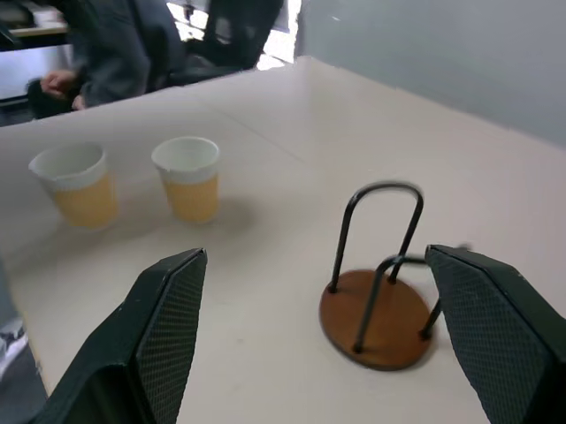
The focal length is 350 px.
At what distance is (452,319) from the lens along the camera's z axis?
9.1cm

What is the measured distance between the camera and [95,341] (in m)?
0.064

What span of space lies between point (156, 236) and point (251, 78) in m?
0.527

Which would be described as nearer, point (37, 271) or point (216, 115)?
point (37, 271)

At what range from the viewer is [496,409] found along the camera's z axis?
0.239 feet

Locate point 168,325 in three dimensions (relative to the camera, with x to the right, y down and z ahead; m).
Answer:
(-0.023, 0.023, 0.072)

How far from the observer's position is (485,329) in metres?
0.076

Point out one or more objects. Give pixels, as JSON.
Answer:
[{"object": "seated person", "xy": [124, 44]}, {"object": "holder", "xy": [380, 306]}]

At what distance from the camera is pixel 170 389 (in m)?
0.072

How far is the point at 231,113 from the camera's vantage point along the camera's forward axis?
2.117ft

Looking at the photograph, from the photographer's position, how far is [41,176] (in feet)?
1.133

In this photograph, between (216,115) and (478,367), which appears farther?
(216,115)

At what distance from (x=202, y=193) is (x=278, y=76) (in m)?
0.516

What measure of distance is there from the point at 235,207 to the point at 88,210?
16.3 cm

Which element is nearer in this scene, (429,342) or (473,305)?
(473,305)

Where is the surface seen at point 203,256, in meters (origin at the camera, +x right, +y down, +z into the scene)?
(-0.022, 0.012, 0.100)

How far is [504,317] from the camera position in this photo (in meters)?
0.070

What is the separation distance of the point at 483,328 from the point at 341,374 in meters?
0.224
